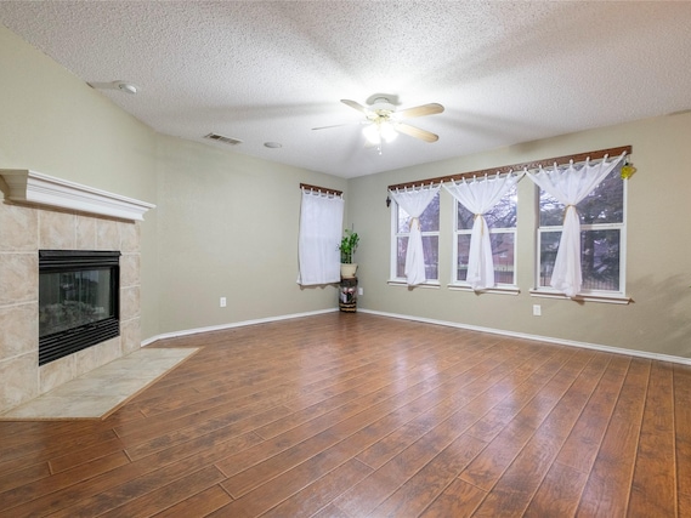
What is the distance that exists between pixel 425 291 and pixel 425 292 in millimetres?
19

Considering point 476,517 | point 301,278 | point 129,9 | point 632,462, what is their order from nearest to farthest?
point 476,517 → point 632,462 → point 129,9 → point 301,278

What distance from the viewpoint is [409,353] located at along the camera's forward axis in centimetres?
348

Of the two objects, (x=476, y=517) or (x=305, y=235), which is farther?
(x=305, y=235)

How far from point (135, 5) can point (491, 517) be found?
10.4 ft

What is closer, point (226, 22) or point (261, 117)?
point (226, 22)

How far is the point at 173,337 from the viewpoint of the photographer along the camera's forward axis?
3981 millimetres

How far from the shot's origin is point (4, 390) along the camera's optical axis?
2.11m

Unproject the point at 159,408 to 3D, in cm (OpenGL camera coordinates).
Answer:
(-125, -101, -219)

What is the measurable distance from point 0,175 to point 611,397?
14.8 feet

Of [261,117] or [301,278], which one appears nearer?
[261,117]

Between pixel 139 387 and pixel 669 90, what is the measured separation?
499cm

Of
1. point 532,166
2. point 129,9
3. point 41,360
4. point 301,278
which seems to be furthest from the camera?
point 301,278

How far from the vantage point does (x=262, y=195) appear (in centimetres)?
496

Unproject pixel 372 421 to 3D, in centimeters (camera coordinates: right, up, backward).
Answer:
(17, -102, -205)

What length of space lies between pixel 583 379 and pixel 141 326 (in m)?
4.37

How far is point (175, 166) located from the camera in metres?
4.07

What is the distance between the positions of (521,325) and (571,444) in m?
2.59

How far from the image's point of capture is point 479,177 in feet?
14.8

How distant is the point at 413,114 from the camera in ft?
8.87

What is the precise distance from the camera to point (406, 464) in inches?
63.8

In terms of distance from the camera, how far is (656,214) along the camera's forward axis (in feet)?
11.0

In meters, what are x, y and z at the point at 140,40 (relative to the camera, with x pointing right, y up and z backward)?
(-1.41, 1.50, -2.23)
